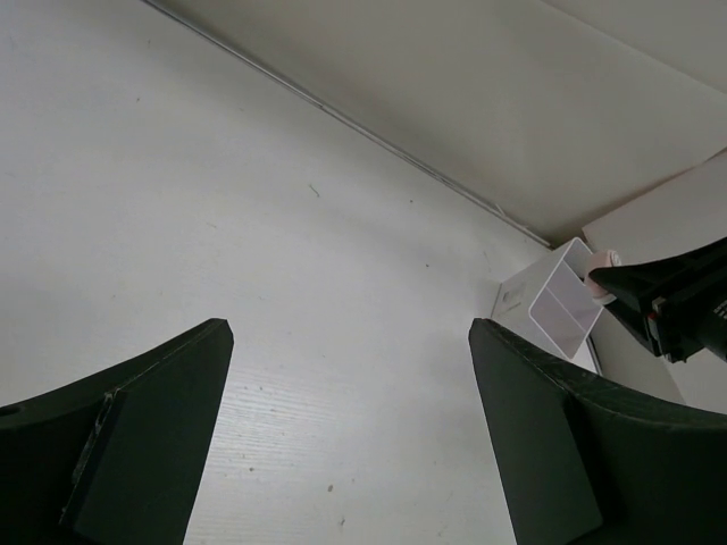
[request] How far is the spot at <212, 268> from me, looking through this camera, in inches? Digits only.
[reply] 15.3
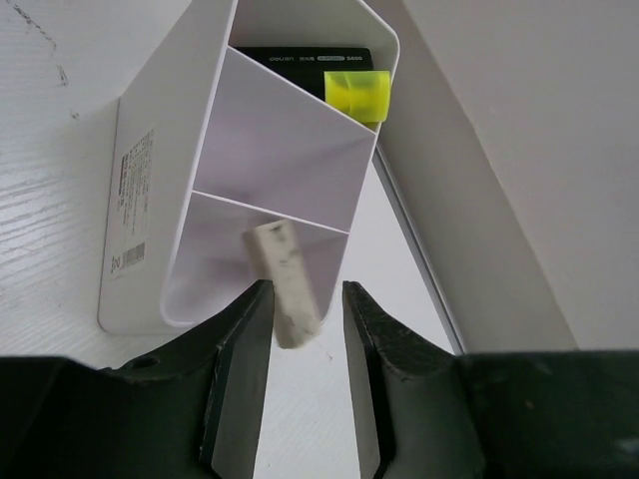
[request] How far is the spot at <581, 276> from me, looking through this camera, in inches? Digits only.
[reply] 16.2
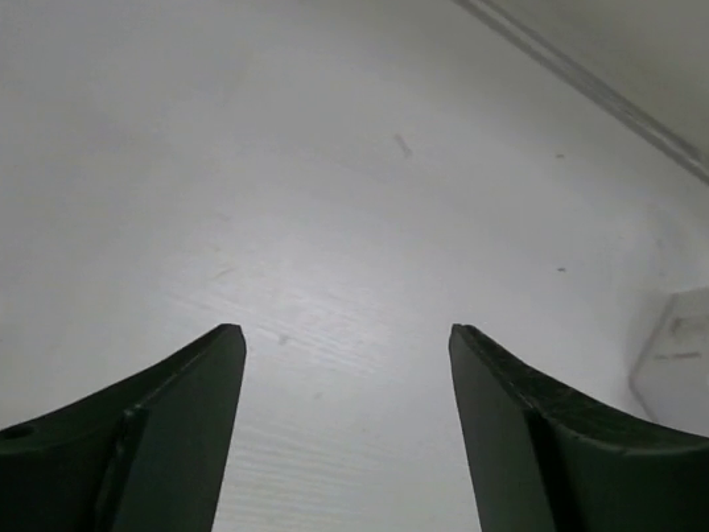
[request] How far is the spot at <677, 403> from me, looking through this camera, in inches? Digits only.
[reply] 17.2
